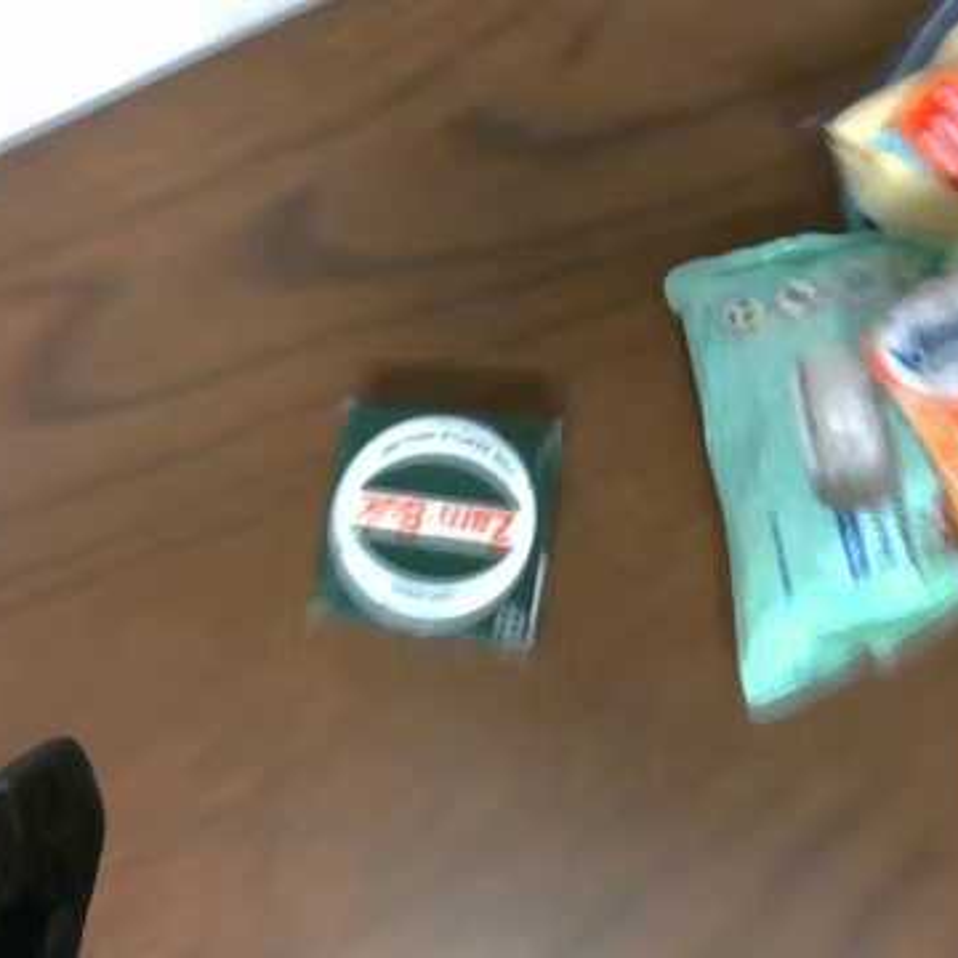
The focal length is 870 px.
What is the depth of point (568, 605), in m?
0.258
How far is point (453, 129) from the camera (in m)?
0.289
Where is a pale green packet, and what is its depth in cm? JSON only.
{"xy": [852, 576], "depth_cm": 22.0}
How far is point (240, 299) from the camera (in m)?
0.286
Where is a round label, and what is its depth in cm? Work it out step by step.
Position in the image: (432, 506)
Edge pixels: (433, 416), (433, 632)
Apparent size = 632 - 416 = 216 px
Physical size ≈ 6.0 cm
Depth = focal length · physical size / apparent size = 870 · 6.0 / 216 = 24.2 cm
